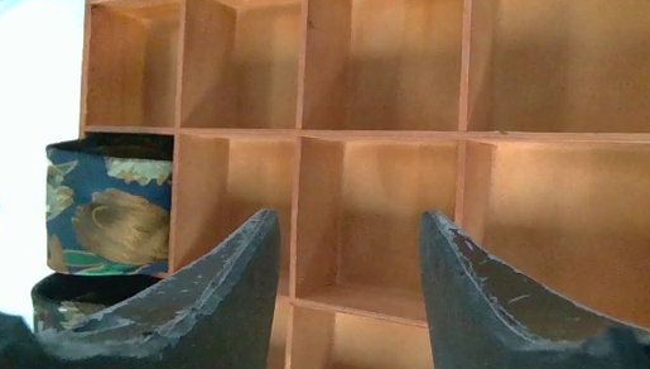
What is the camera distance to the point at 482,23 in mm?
242

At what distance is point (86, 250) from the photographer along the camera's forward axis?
308 mm

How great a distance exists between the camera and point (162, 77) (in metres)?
0.385

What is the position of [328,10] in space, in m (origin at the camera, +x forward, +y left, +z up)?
(0.287, -0.002, 0.093)

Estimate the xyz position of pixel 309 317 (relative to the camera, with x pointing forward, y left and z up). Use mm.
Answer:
(288, 7, -69)

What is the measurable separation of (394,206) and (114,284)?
165 mm

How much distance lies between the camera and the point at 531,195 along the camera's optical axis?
0.258m

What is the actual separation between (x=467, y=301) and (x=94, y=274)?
26.9 cm

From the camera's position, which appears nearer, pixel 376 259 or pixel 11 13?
pixel 376 259

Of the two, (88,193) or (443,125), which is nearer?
(443,125)

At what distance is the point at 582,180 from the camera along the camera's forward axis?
24.6 cm

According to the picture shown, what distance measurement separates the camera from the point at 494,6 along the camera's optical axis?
255 millimetres

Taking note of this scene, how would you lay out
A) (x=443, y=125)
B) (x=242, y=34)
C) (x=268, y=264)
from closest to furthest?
(x=268, y=264)
(x=443, y=125)
(x=242, y=34)

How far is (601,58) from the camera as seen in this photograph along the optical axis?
241 millimetres

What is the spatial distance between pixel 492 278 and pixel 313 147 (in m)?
0.197

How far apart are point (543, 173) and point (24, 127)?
42.7cm

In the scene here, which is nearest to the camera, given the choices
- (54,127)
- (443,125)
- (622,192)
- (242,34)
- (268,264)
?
(268,264)

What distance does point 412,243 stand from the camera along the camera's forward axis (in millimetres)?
290

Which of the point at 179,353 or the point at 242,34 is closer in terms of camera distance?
the point at 179,353

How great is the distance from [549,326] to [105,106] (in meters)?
0.355

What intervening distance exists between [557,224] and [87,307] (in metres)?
0.249

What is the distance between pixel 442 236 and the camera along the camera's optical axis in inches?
4.57

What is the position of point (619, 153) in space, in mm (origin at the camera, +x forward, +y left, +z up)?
(238, -133, 14)
